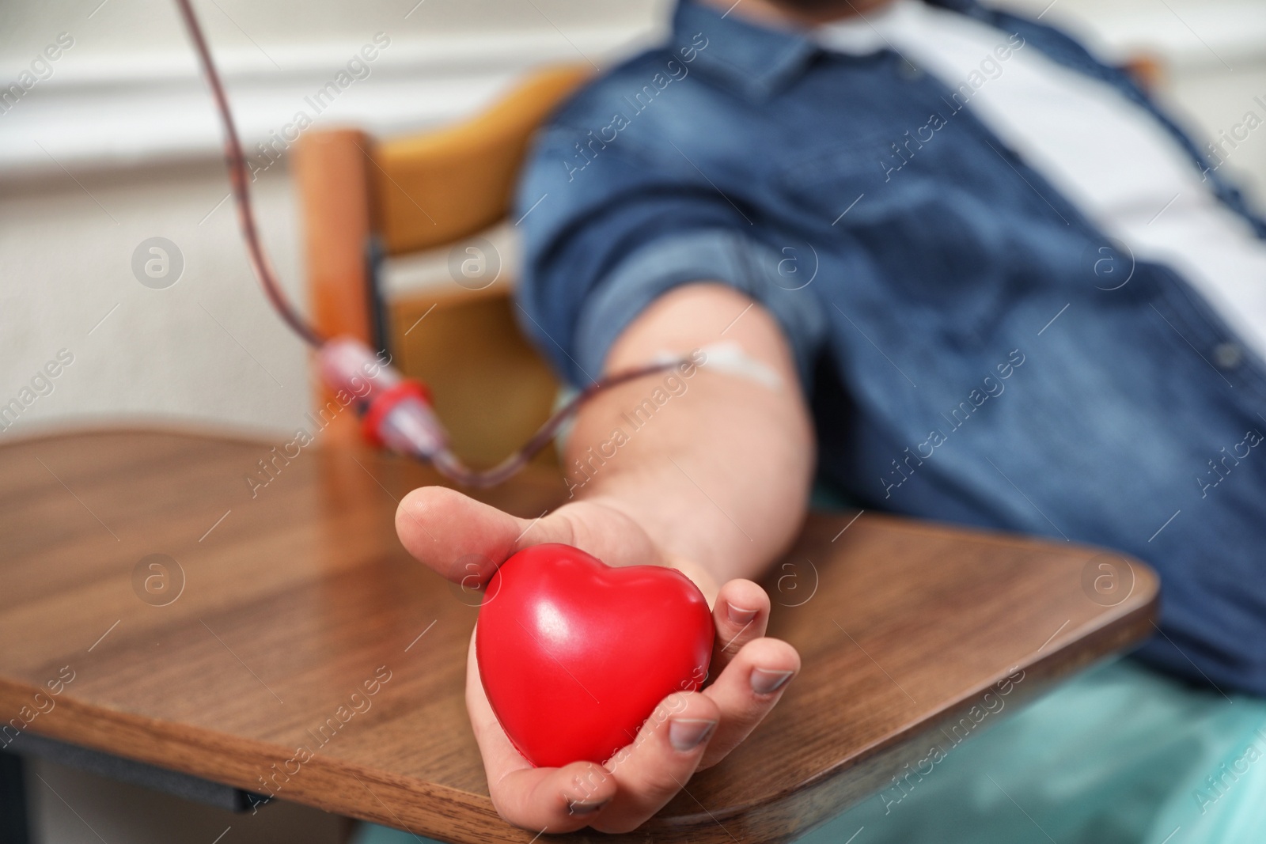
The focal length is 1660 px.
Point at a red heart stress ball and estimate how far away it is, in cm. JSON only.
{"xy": [586, 651], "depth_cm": 49.0}
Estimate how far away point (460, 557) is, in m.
0.50
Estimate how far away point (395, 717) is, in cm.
55.6
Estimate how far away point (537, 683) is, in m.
0.49
